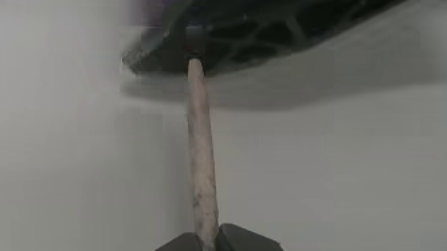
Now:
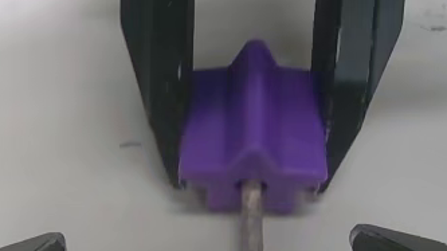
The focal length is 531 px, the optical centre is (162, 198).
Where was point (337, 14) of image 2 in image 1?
moved
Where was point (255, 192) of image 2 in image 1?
moved
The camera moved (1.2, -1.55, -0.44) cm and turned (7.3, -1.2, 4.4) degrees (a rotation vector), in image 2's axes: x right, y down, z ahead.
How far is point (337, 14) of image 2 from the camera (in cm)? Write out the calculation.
In image 1: it moved, so can't triangulate
Depth by eye: about 11.0 cm
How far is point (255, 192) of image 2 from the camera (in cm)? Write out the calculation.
In image 1: it moved, so can't triangulate
Depth by eye: about 11.6 cm
